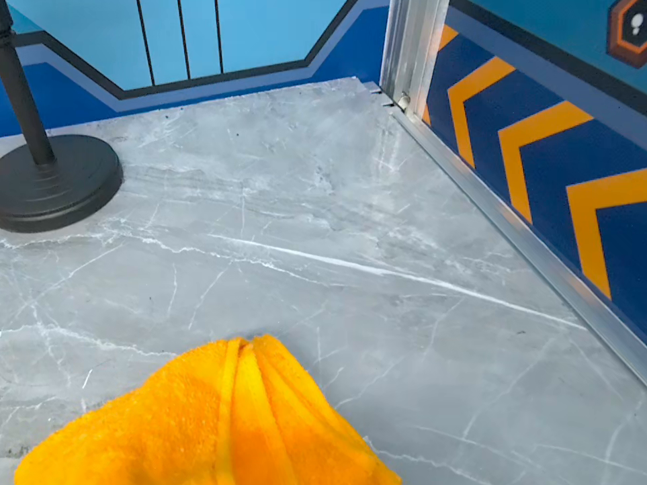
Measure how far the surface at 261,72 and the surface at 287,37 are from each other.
Around 4.0 cm, point to point.
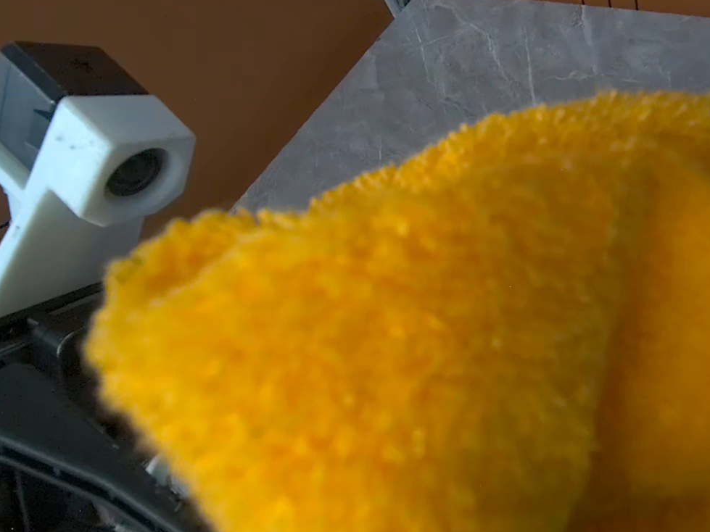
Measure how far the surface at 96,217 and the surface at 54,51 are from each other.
Around 4.9 cm, point to point.
